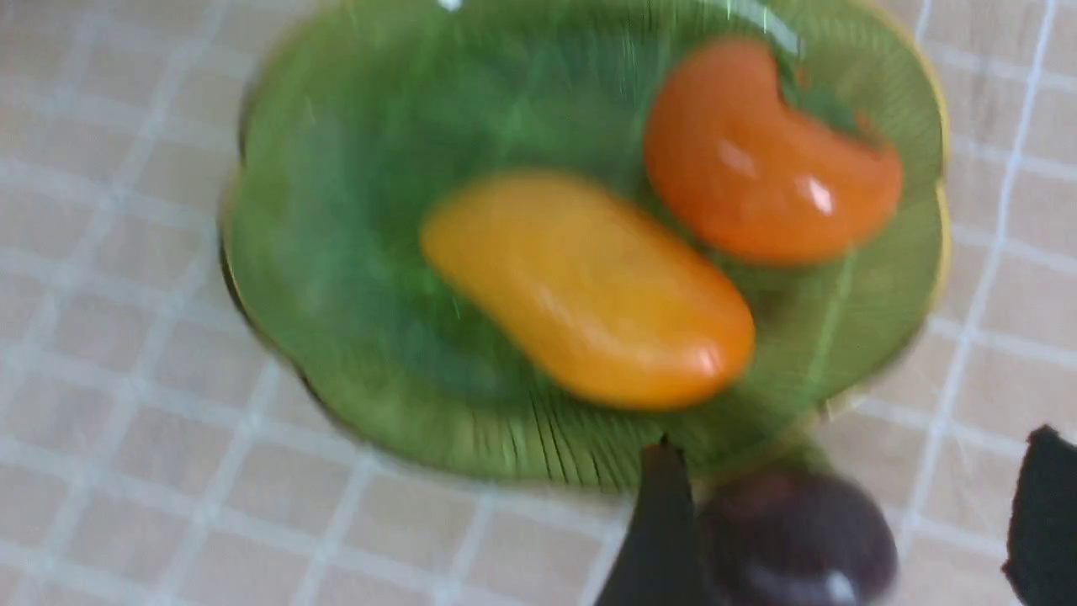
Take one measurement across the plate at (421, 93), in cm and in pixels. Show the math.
Physical size ≈ 24.4 cm
Opposite edges: (223, 244), (947, 244)
Size in the image = 947 - 223 = 724 px
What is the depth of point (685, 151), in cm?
24.3
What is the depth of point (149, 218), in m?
0.307
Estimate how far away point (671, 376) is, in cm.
22.9
